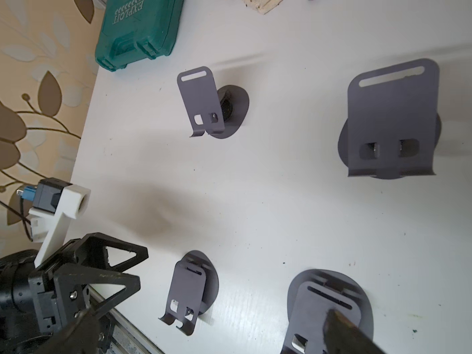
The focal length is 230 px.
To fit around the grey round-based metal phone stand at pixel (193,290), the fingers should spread 7 cm.
